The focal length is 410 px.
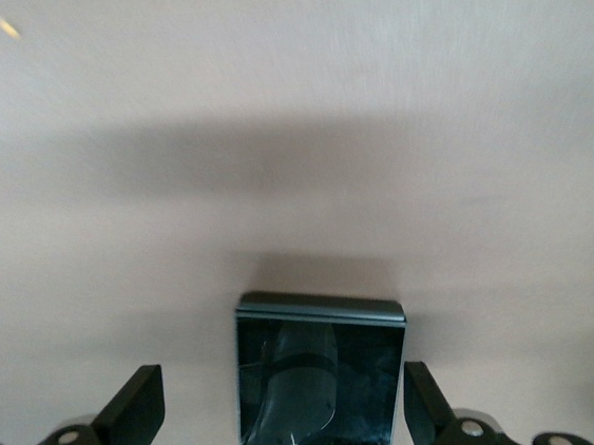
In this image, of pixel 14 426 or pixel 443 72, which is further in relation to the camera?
pixel 14 426

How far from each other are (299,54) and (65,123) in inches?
3.94

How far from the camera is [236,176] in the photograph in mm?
170

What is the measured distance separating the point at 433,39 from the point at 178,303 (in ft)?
0.51

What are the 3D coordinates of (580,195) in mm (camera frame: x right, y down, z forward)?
(115, -11, 160)

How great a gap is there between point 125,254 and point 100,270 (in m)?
0.01

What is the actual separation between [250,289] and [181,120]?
0.08 meters

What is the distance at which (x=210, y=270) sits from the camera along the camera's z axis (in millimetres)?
184

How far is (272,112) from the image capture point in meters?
0.16

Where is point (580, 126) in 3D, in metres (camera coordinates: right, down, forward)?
(0.109, -0.037, 0.152)

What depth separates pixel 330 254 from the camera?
0.581 feet

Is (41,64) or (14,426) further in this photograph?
(14,426)

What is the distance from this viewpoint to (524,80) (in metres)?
0.15

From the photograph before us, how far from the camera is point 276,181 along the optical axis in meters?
0.17

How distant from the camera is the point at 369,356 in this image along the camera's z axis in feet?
0.56

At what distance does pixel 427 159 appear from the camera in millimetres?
161

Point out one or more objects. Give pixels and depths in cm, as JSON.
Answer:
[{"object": "phone", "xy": [319, 390], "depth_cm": 17.9}]
